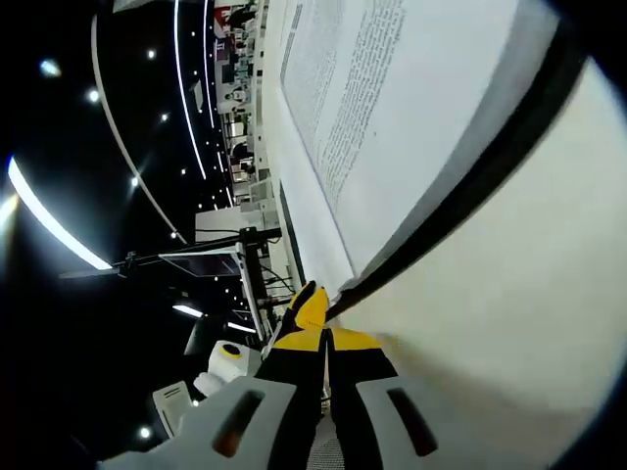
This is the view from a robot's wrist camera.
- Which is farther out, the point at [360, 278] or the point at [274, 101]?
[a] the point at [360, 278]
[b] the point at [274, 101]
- [b] the point at [274, 101]
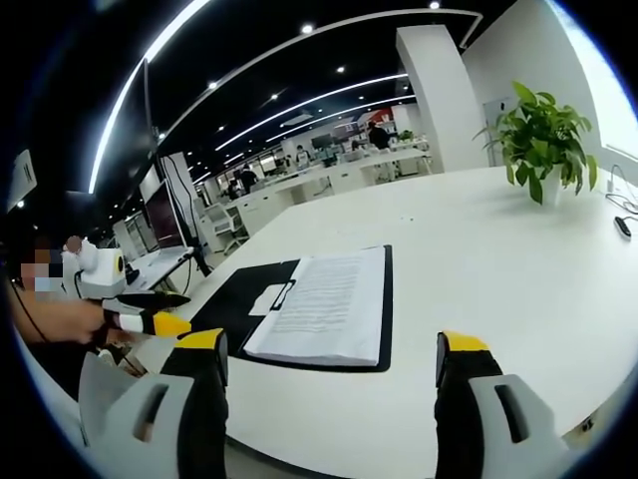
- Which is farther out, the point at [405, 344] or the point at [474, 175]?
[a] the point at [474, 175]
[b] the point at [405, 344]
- [a] the point at [474, 175]
